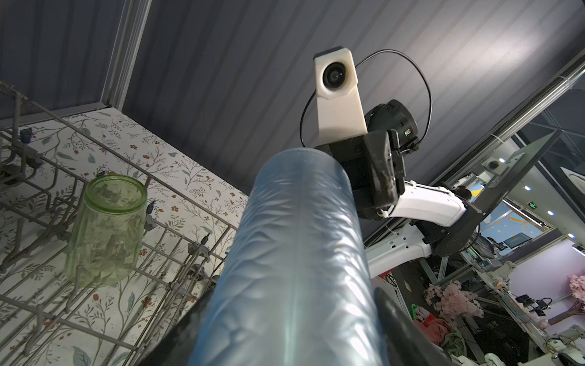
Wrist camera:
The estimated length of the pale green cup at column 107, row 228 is 15.2 cm.
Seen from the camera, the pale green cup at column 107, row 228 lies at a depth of 24.2 cm.
